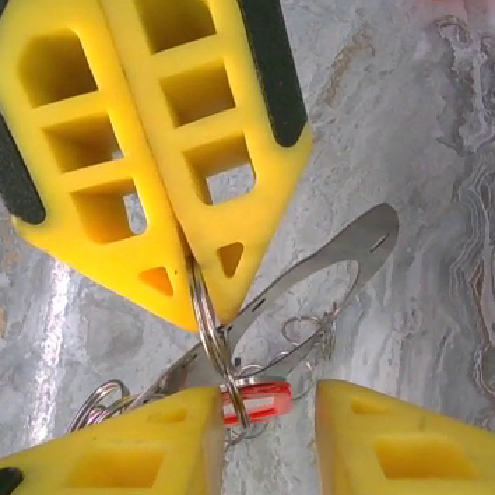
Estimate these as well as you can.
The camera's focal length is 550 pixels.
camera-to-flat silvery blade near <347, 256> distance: 283 millimetres.
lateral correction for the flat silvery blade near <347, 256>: Right by 42 millimetres.
